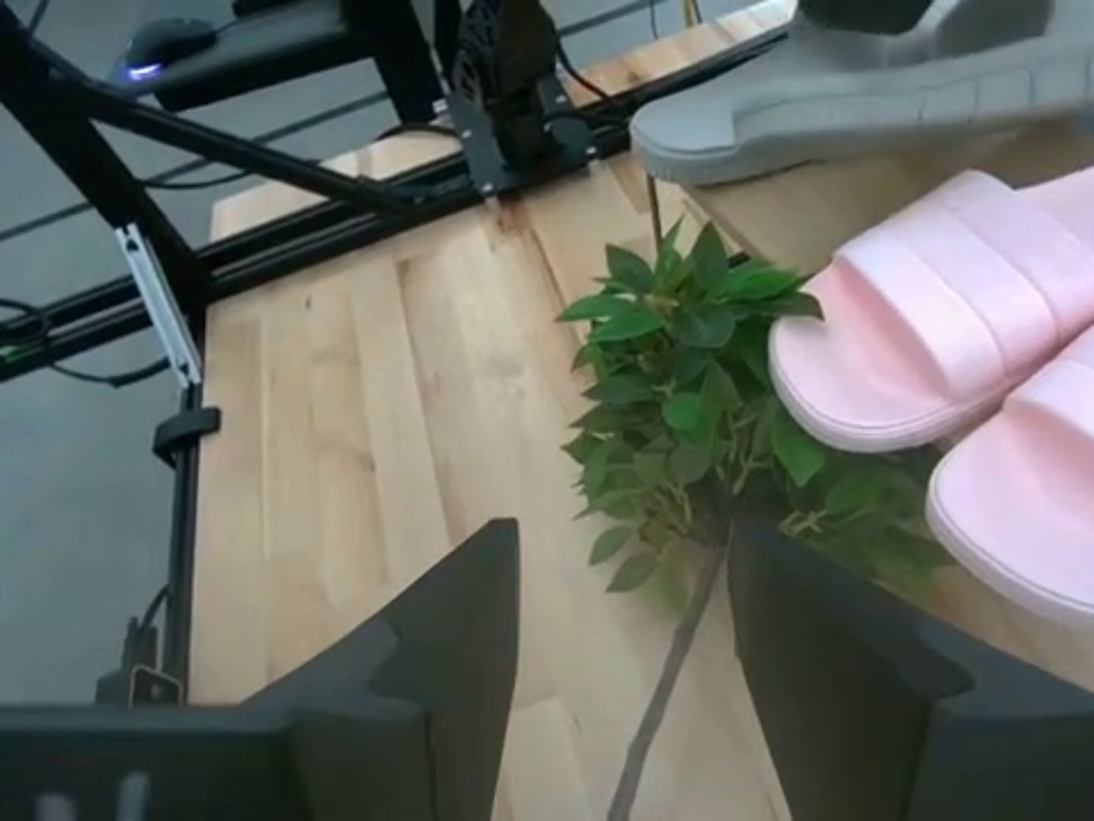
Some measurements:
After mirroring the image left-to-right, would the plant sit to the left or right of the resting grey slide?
right
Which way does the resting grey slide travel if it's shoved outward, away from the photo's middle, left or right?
right
